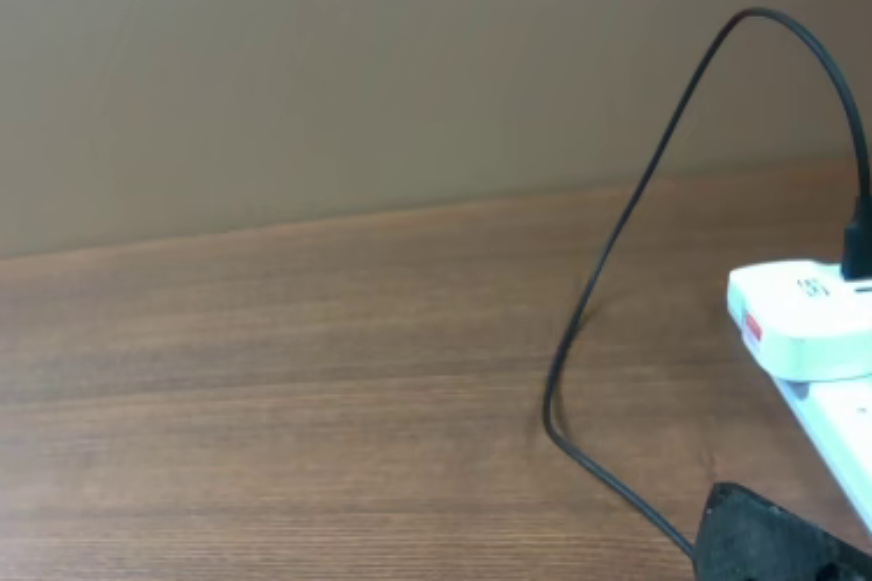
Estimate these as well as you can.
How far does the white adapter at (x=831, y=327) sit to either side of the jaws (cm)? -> right by 20.5
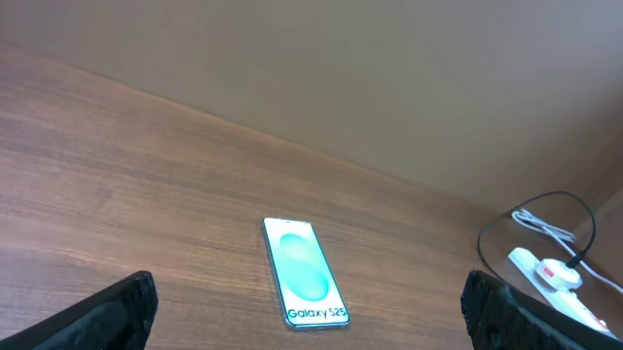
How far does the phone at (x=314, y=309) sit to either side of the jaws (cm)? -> right by 0.3
